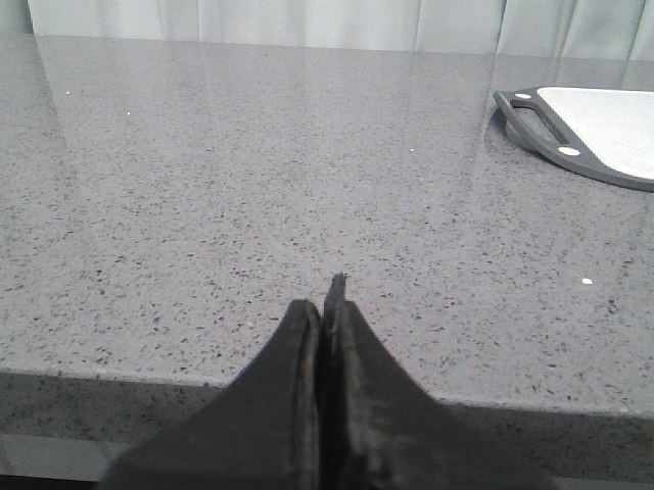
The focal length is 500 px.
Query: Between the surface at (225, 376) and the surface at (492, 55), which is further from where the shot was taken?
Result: the surface at (492, 55)
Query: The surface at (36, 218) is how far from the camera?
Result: 28.8 cm
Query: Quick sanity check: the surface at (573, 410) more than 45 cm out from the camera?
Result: no
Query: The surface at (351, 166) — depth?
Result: 36.4 cm
